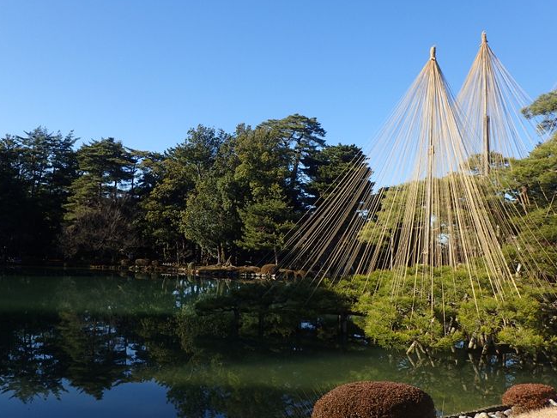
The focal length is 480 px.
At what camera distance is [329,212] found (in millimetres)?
6862

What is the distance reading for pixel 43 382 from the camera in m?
7.07

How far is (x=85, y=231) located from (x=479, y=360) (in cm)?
2447

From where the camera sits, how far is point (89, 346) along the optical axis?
9581mm

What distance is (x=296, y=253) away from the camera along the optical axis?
90.4 ft

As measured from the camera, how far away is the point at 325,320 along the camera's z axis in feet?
40.8

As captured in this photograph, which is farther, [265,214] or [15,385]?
[265,214]

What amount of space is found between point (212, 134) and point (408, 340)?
28230mm

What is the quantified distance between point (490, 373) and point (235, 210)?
20387 mm

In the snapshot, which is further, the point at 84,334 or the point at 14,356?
the point at 84,334

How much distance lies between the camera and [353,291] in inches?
441

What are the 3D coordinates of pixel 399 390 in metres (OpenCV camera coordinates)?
(1.10, 1.65, 4.37)

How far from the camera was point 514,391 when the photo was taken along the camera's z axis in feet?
18.1

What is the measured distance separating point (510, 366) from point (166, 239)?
2561 centimetres

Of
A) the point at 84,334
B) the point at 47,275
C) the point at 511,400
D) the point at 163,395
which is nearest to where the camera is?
the point at 511,400

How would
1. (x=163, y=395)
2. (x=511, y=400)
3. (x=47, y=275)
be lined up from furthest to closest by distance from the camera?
1. (x=47, y=275)
2. (x=163, y=395)
3. (x=511, y=400)

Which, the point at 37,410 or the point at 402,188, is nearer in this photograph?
the point at 37,410

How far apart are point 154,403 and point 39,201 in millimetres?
28683

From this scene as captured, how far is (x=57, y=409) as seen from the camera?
235 inches

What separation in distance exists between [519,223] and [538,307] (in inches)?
65.1

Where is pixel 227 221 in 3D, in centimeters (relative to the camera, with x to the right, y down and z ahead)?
(-296, 74, 2736)

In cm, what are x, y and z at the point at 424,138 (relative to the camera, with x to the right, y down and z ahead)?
(166, -80, 557)

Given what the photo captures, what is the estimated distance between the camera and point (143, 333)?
1126cm
